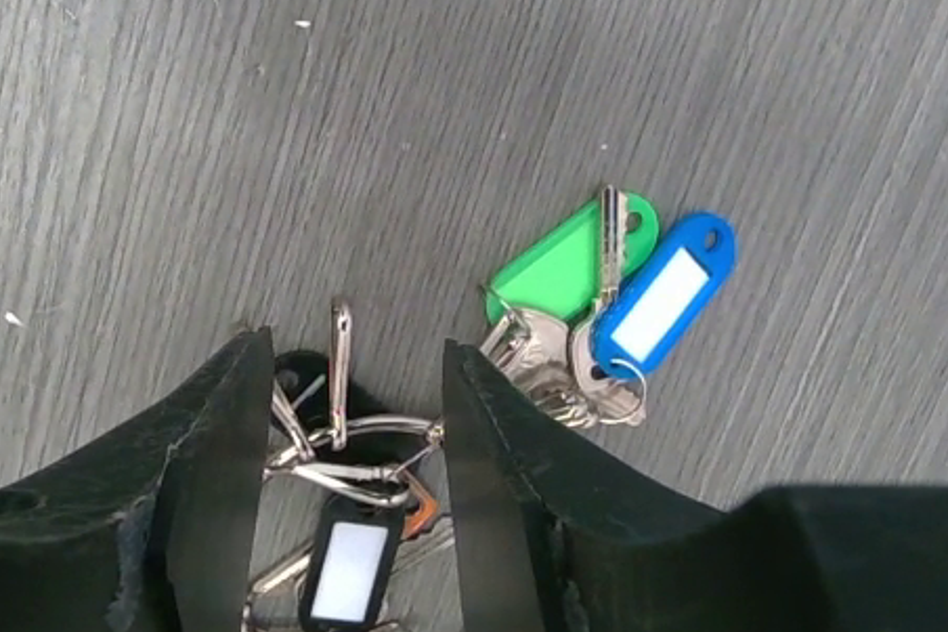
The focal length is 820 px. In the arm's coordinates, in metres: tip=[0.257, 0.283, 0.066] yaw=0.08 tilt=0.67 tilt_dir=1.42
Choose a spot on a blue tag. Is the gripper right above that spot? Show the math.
Blue tag: pixel (693, 259)
Where the gripper would land: (319, 287)
Gap right in the picture ≈ 0.095 m
Gap up in the picture ≈ 0.004 m
Picture right, in the arm's axes = (cos(yaw), sin(yaw)) = (cos(0.08), sin(0.08)) = (0.997, 0.080)
Picture up, in the arm's axes = (-sin(yaw), cos(yaw)) = (-0.080, 0.997)
Move = gap right × picture right + gap up × picture up = 0.095 × (0.997, 0.080) + 0.004 × (-0.080, 0.997) = (0.094, 0.012) m
Goal = tip + move = (0.257, 0.283) + (0.094, 0.012) = (0.351, 0.295) m
Distance to move = √(0.094² + 0.012²) = 0.095 m
Lined up (within 0.02 m)? 0.095 ≥ 0.02, so no
